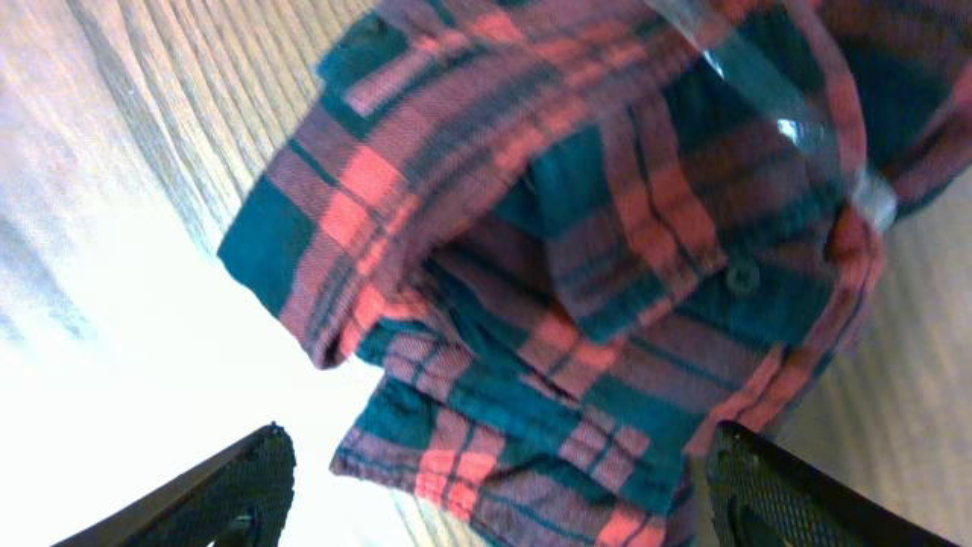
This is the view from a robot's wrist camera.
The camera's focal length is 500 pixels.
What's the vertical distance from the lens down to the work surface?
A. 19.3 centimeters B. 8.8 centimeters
A
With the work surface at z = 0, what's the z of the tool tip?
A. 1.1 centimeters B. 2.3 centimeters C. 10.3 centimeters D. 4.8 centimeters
C
